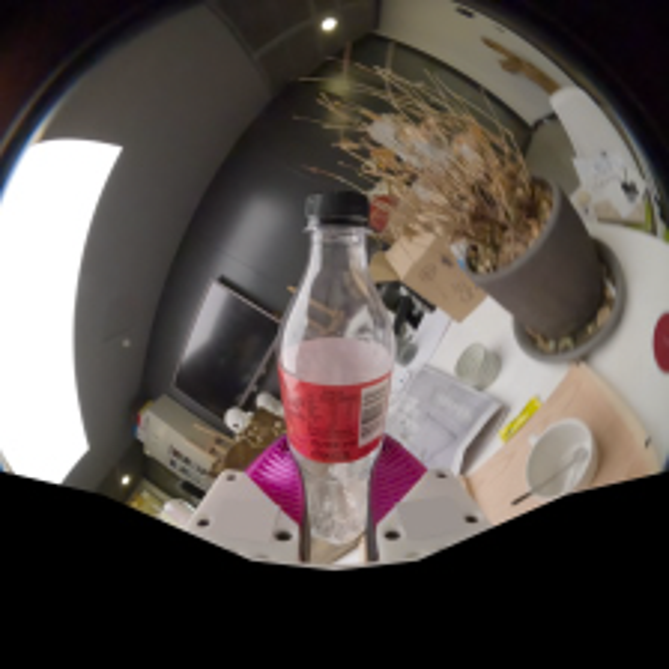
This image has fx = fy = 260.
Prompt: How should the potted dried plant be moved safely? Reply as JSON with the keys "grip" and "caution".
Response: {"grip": "Hold the pot firmly by its sides, not by the stems", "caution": "Keep it upright and avoid brushing the brittle dried branches"}

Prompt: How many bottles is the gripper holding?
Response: One

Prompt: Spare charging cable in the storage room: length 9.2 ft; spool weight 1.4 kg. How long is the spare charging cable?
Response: 9.2 ft

Prompt: How far away from the viewer does the desk at (500, 353) sit?
Response: 0.46 metres

Prompt: How far does the desk at (500, 353) sit from the point at (503, 288)?
Response: 0.24 metres

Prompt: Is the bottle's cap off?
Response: No, it's on.

Prompt: What's the camera's distance to the point at (144, 201)?
Response: 1.43 metres

Prompt: Which one's further back, the point at (503, 288) or the point at (174, 416)?
Response: the point at (174, 416)

